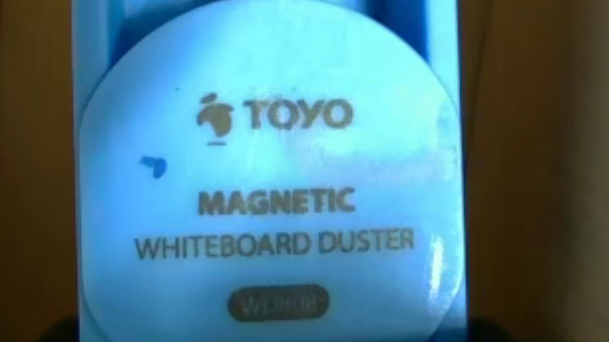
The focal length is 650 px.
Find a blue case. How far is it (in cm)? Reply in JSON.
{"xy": [273, 237], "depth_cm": 7.5}
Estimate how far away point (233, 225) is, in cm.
7.4
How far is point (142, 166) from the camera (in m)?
0.074
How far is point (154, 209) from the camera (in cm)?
7.4
